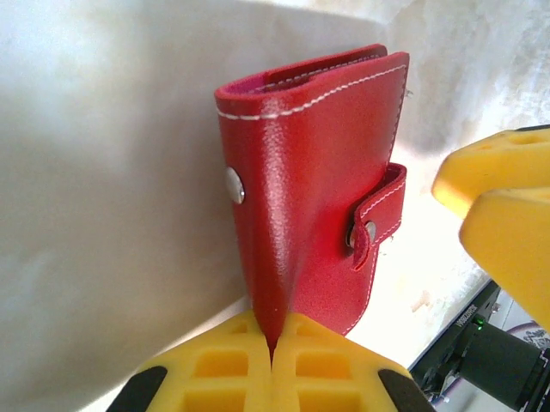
> how far away is point (516,237) from the camera in this shot
I need it in metres. No need to be exact. Return JSON.
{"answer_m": 0.07}
> What's the z-distance of point (513,230) from the camera, in metres? No need to be exact. Return JSON.
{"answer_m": 0.07}
> How far does point (516,237) sit from point (154,373), in metres? No need to be exact. Return JSON.
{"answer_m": 0.08}
